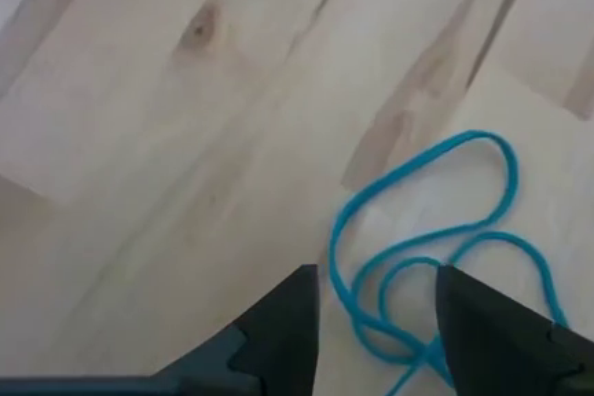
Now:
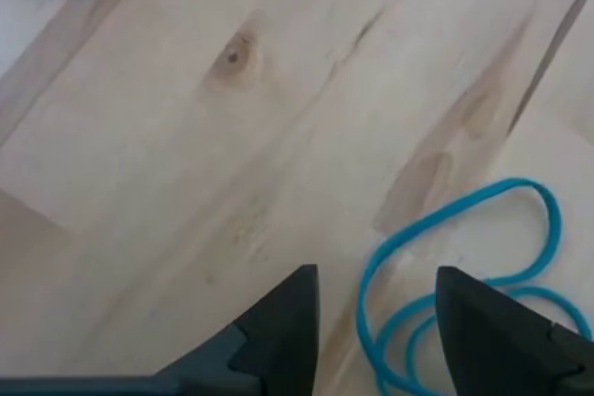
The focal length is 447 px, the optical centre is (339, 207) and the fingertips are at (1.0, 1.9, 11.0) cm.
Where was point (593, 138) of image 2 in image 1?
[546, 90]
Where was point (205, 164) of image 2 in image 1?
[179, 133]
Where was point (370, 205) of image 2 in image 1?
[338, 164]
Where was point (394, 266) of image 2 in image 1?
[362, 219]
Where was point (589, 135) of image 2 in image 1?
[542, 88]
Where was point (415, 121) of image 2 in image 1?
[377, 84]
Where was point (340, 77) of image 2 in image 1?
[302, 46]
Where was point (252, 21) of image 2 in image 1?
out of view
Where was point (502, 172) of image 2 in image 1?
[462, 125]
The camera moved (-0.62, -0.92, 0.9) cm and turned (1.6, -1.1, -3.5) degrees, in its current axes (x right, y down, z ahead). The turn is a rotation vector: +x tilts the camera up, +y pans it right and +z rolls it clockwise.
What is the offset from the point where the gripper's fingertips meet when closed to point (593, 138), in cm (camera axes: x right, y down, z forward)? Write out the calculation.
Match in image 1: (546, 90)
Lens distortion: small
Without the rotation = (546, 90) rotated by (-1.6, 1.1, 3.5) degrees = (562, 115)
Parallax in x = 562 - 593 = -31 px
Pixels from centre = 562 - 339 = 223 px
Depth = (focal length × move right - pixels from centre × move ahead) / parallax = (447 × (-0.62) - 223 × 0.9) / (-31) = (-277.14 - 200.7) / (-31) = -477.84 / (-31) = 15.4 cm
Right of the camera = (x - centre x) × depth / focal length = (593 - 339) × 15.4 / 447 = 8.8 cm
Down from the camera = (y - centre y) × depth / focal length = (138 - 207) × 15.4 / 447 = -2.4 cm
From the fingertips = (right, down, depth) - fingertips = (8.8, -2.4, 15.4) - (1.0, 1.9, 11.0) = (7.8, -4.3, 4.4) cm
Would closing now pinch that exact spot? no
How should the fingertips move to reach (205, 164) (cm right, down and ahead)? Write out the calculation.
Match in image 1: (179, 133)
Lens distortion: small
Without the rotation = (179, 133) rotated by (-1.6, 1.1, 3.5) degrees = (194, 137)
Parallax in y = 137 - 164 = -27 px
Pixels from centre = 137 - 207 = -70 px
Depth = (focal length × move down - pixels from centre × move ahead) / parallax = (447 × (-0.92) - (-70) × 0.9) / (-27) = (-411.24 - (-63)) / (-27) = -348.24 / (-27) = 12.9 cm
Right of the camera = (x - centre x) × depth / focal length = (205 - 339) × 12.9 / 447 = -3.9 cm
Down from the camera = (y - centre y) × depth / focal length = (164 - 207) × 12.9 / 447 = -1.2 cm
From the fingertips = (right, down, depth) - fingertips = (-3.9, -1.2, 12.9) - (1.0, 1.9, 11.0) = (-4.9, -3.1, 1.9) cm
Would closing now pinch that exact spot? no
